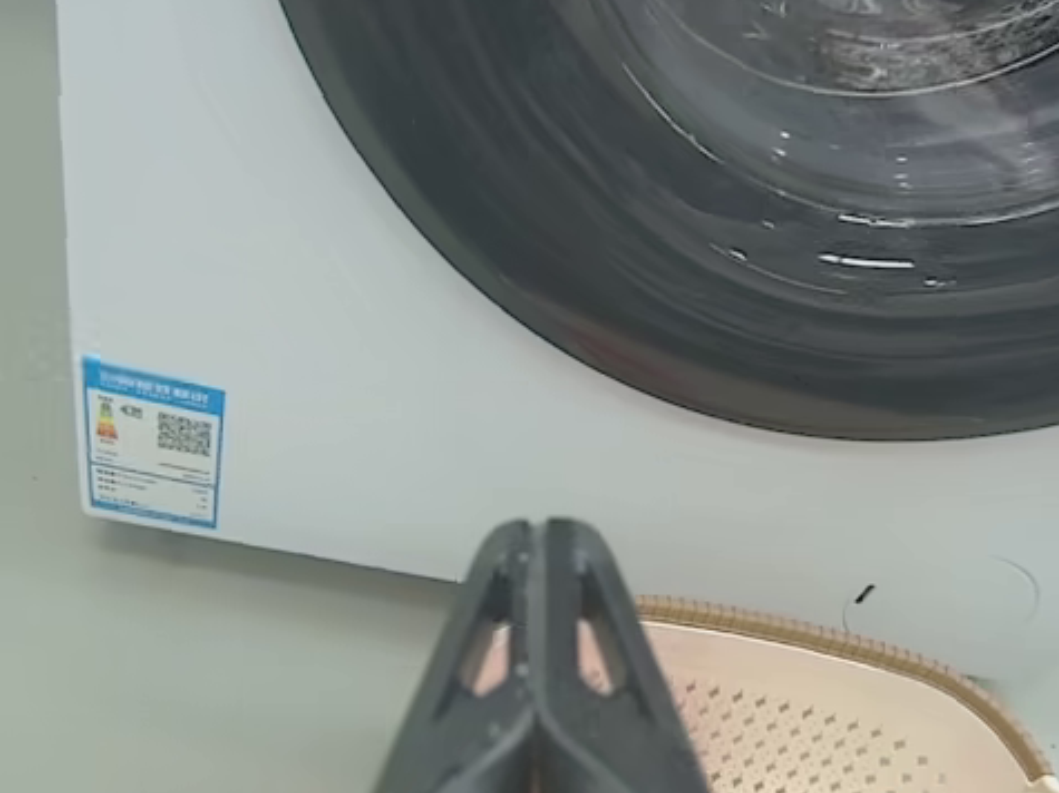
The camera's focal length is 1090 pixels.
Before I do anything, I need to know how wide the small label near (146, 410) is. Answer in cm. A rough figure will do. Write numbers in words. seven centimetres
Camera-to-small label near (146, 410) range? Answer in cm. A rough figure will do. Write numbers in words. fifty-four centimetres
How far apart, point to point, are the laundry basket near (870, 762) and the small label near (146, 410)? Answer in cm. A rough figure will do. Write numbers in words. forty-one centimetres
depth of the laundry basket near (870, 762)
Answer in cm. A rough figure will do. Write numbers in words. fifty-six centimetres
